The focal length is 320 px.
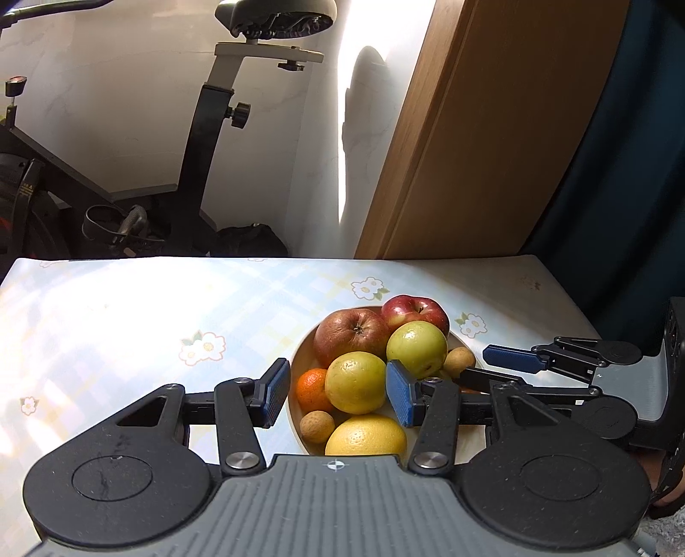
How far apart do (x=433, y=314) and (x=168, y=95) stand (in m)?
0.841

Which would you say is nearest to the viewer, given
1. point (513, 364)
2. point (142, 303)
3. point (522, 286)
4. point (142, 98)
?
point (513, 364)

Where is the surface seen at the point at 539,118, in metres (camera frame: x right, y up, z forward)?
(0.280, 0.239, 0.332)

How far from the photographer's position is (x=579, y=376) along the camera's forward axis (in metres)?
0.193

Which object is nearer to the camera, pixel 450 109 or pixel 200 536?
pixel 200 536

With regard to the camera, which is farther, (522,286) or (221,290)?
(522,286)

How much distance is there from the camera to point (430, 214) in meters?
0.418

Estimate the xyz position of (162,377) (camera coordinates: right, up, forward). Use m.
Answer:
(-0.152, -0.076, 0.243)

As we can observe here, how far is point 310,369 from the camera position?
252mm

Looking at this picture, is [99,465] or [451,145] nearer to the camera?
[99,465]

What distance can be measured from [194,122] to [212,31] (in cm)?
34.1

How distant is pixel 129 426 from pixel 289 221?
99.4 cm

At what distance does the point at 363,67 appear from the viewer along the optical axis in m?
0.453

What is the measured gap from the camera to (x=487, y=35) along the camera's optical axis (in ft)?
0.777

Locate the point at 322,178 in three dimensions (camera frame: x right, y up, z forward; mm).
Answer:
(-35, 253, 695)

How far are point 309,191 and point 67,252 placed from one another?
643mm

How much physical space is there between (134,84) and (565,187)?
3.330 ft

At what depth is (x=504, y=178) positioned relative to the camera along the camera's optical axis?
0.403 meters

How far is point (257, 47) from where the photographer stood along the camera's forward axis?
432 millimetres

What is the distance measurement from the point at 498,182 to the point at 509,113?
110 millimetres

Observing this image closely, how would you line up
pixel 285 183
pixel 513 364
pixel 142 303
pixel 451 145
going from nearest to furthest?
pixel 513 364, pixel 142 303, pixel 451 145, pixel 285 183

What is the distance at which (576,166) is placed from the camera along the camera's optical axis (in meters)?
0.412

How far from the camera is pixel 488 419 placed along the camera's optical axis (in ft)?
0.298
